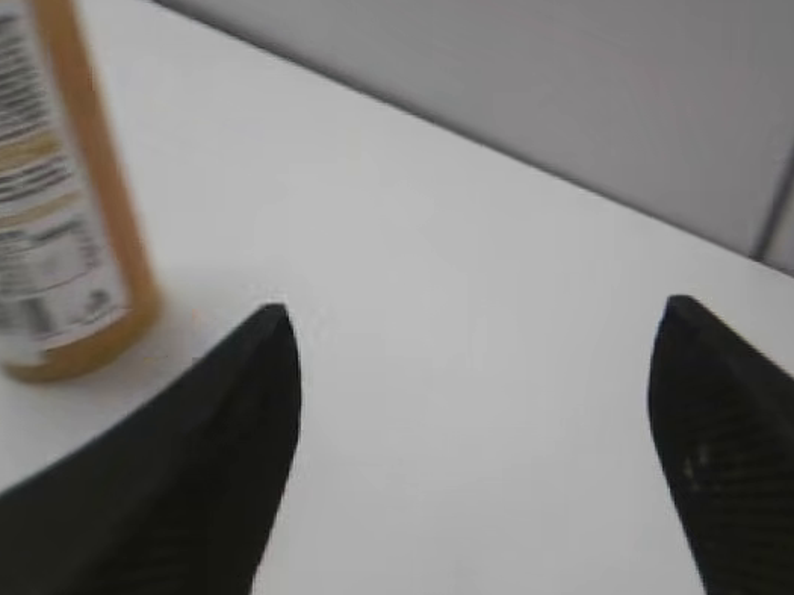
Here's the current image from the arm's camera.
<question>Determine the left-right offset of the orange juice bottle from the fingertips.</question>
<answer>Left by 111 mm</answer>
<question>Find the depth of the orange juice bottle.</question>
<answer>210 mm</answer>
